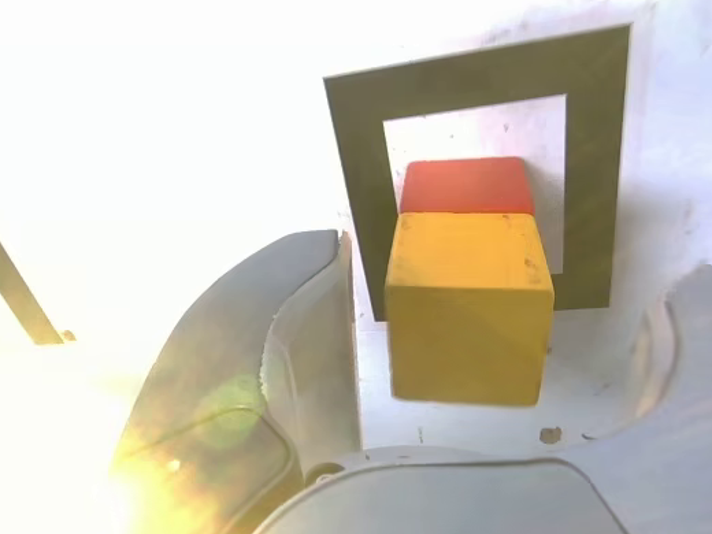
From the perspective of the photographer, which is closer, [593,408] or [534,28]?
[534,28]

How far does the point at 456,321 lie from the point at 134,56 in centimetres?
15.0

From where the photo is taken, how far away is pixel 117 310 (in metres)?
0.26

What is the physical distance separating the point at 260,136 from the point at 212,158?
0.074 ft

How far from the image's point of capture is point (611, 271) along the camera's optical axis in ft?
0.69

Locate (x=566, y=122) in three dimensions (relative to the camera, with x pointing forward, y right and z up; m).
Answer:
(0.184, 0.071, 0.049)

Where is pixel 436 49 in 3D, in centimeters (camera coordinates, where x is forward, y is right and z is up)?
(17.8, 2.6, 7.1)

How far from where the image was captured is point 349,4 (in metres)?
0.17

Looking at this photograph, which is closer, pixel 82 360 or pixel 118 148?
pixel 118 148

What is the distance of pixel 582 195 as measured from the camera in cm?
19.6

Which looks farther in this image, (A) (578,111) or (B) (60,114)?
(B) (60,114)

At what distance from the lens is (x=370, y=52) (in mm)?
181

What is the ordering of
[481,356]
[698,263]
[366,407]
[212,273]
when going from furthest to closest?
[366,407] → [212,273] → [698,263] → [481,356]

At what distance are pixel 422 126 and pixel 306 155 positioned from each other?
1.76 inches

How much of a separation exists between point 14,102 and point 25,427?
0.22 m

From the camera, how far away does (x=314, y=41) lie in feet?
0.60

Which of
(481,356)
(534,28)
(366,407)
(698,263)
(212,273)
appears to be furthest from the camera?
(366,407)

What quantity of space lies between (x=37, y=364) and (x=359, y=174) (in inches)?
8.66

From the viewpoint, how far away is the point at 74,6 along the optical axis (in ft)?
0.61

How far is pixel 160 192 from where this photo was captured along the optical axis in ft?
0.73

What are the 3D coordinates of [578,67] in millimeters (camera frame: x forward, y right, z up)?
(174, 71, 64)

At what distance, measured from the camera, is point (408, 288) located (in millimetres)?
133

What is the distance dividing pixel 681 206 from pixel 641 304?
0.04 meters
